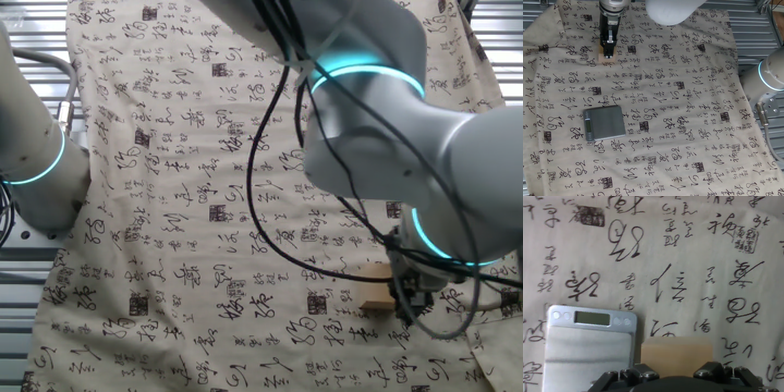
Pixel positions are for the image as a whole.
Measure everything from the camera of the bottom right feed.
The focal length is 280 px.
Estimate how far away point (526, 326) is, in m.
0.35
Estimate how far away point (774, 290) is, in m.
0.34
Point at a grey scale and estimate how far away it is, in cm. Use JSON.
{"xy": [588, 347], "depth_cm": 33.4}
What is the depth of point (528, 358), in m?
0.35
